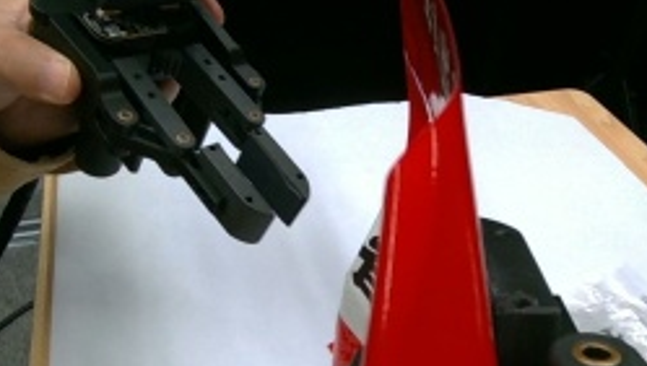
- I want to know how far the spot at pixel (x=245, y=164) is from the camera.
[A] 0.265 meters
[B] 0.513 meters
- A
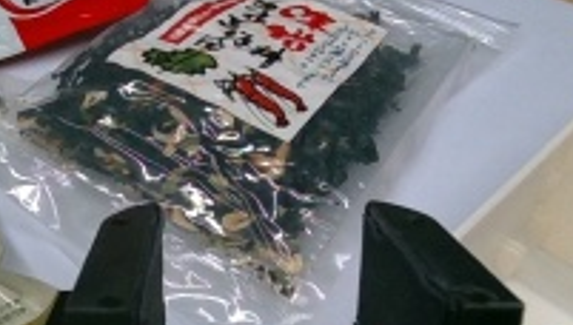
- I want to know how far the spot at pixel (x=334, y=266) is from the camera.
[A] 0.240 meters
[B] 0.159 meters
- A
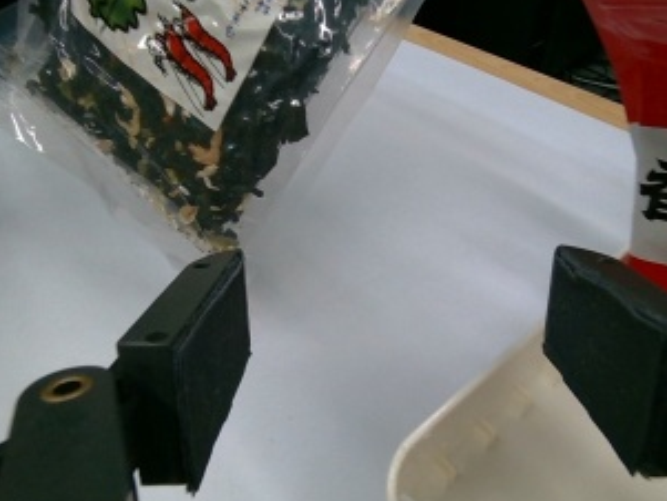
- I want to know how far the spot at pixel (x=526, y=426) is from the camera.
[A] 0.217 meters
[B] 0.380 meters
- A
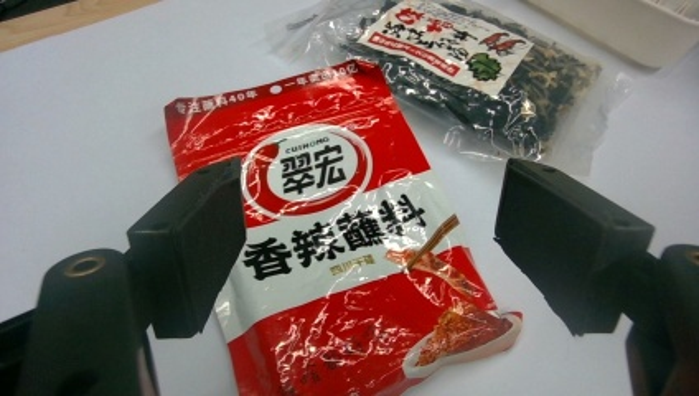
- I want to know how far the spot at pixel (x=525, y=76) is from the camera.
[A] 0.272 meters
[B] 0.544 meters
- A
